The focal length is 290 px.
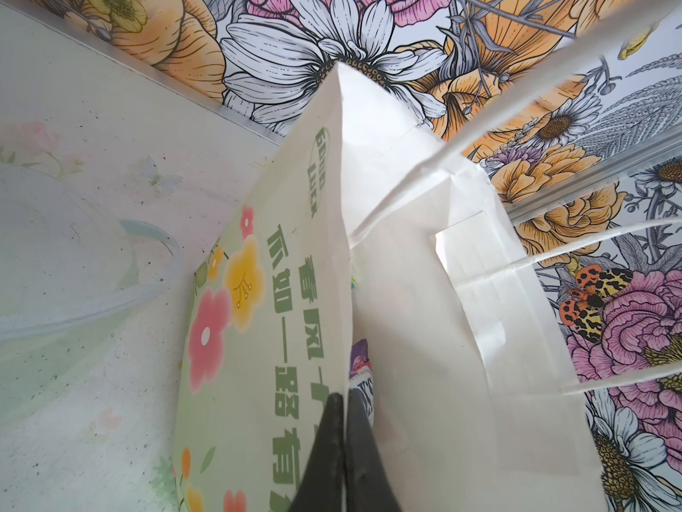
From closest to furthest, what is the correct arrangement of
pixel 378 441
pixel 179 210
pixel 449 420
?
1. pixel 449 420
2. pixel 378 441
3. pixel 179 210

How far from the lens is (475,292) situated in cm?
19.9

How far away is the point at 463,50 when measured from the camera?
0.386m

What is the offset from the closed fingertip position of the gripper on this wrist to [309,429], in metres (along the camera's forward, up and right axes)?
(0.006, -0.008, -0.012)

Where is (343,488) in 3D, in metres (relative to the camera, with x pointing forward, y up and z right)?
(0.071, -0.052, 0.001)

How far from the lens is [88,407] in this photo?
228mm

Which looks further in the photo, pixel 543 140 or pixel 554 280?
pixel 554 280

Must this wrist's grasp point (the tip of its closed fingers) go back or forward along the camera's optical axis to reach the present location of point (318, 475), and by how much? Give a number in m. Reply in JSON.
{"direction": "back", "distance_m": 0.031}

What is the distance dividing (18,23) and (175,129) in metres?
0.153

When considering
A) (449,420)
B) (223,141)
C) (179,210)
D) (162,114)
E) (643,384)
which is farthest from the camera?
(643,384)

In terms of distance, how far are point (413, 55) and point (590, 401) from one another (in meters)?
0.711

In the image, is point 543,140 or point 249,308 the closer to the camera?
point 249,308

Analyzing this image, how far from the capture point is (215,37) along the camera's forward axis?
0.354 meters

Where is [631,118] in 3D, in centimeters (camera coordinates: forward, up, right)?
(51.5, 23.8, 53.9)

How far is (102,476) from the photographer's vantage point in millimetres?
221

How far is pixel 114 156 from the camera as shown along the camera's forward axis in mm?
299

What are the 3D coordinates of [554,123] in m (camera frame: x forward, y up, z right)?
(0.512, 0.228, 0.392)

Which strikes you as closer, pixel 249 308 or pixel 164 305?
pixel 249 308

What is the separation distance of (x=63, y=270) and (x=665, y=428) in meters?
0.896

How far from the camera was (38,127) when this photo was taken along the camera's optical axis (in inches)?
10.43

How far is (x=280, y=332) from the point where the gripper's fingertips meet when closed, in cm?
4.5

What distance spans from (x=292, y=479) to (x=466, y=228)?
0.541 feet

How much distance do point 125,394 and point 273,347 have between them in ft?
0.653

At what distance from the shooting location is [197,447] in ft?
0.603

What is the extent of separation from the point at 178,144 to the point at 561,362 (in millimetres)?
418

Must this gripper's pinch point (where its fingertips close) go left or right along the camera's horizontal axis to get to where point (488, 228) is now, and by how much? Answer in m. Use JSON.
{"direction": "right", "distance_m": 0.096}

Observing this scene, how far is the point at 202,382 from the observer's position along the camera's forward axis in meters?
0.194
